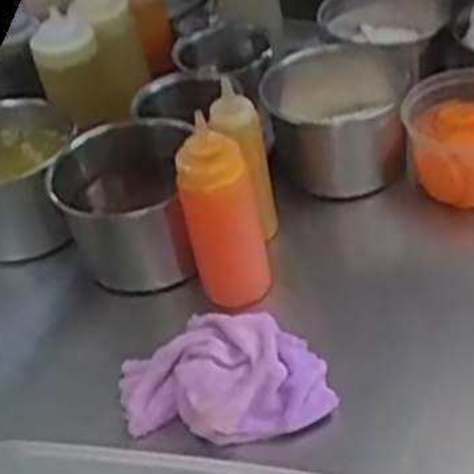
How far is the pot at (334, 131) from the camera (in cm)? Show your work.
Opposite edges: (335, 44), (335, 199)
Actual size: about 16.3 cm
Size in pixels = 199 - 44 = 155 px
Focal length: about 900 px
Depth = focal length * actual size / size in pixels = 900 * 16.3 / 155 = 94.6 cm
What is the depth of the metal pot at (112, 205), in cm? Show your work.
Opposite edges: (124, 120), (124, 293)
Actual size: about 16.6 cm
Size in pixels = 293 - 120 = 173 px
Depth = focal length * actual size / size in pixels = 900 * 16.6 / 173 = 86.4 cm
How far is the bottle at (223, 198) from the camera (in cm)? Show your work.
Opposite edges: (197, 110), (244, 307)
Actual size: about 17.9 cm
Size in pixels = sqrt((244 - 197)^2 + (307 - 110)^2) = 203 px
Depth = focal length * actual size / size in pixels = 900 * 17.9 / 203 = 79.4 cm
